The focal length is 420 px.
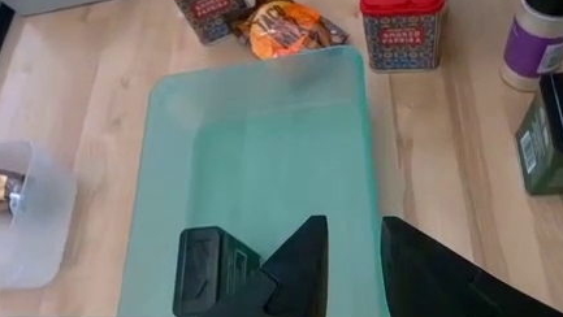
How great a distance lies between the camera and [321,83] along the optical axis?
0.380 meters

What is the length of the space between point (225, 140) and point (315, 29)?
0.471 ft

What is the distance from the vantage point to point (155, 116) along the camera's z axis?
371mm

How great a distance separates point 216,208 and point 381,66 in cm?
20.1

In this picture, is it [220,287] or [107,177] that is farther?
[107,177]

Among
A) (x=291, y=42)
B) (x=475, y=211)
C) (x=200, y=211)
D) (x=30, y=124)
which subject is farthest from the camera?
(x=30, y=124)

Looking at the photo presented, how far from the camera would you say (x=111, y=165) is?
43.9 centimetres

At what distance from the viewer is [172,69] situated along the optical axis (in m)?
0.475

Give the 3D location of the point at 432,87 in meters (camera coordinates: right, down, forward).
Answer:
(0.137, -0.064, 0.375)

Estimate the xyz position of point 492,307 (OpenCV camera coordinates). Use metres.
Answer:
(0.031, 0.022, 0.059)

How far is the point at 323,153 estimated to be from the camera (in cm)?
37.8

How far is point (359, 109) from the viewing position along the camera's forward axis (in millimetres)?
386

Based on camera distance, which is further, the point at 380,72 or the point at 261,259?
the point at 380,72

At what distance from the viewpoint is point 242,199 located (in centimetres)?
38.1

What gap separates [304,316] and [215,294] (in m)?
0.214

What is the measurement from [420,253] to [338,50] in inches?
11.15

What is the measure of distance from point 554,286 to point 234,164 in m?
0.277

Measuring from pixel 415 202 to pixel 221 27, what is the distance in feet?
0.902

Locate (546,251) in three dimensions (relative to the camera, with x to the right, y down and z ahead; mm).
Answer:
(194, 68, 291)

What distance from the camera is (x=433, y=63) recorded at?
37.4 cm

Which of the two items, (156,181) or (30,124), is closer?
(156,181)

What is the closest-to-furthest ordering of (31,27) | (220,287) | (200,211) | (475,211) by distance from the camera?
(220,287) < (475,211) < (200,211) < (31,27)

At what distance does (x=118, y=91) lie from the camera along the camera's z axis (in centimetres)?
48.2
